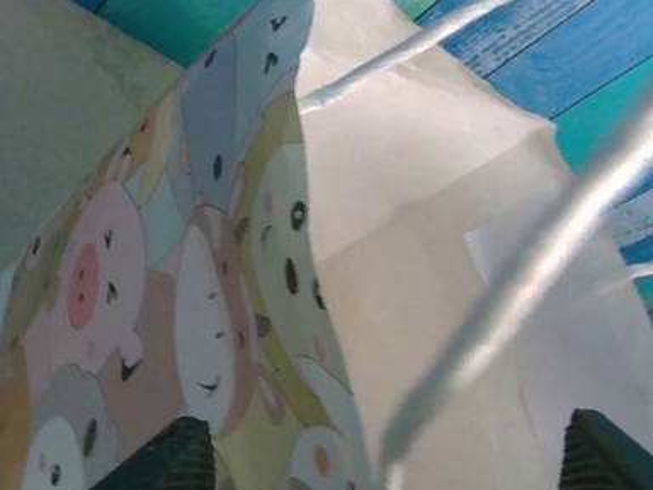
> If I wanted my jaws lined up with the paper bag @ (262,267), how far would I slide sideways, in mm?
left 25 mm
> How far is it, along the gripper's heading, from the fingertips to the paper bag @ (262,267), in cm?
about 4.3 cm
